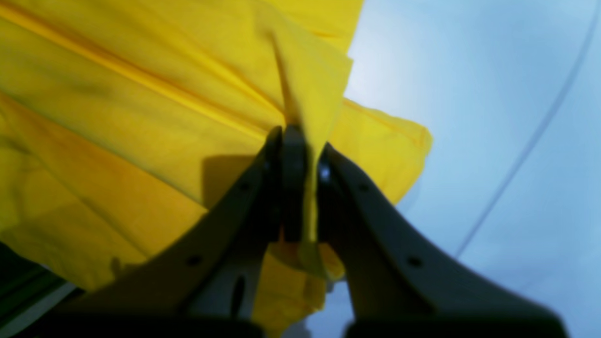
From the look of it, point (493, 236) is 165 mm from the camera.
Of point (481, 216) and point (228, 44), the more distant from the viewpoint is point (481, 216).
Straight-line distance, point (510, 185) to point (517, 218): 22 mm.
The real-world distance between point (228, 44) and point (466, 61) is approximately 129 mm.
From the look of it, point (517, 218) is 162 mm from the camera.
Seen from the camera, point (466, 61) lies at a depth of 147 mm.
The distance from the camera to point (571, 115) comes out to 150 mm.
The estimated depth of point (510, 185) from the camera is 158 mm.
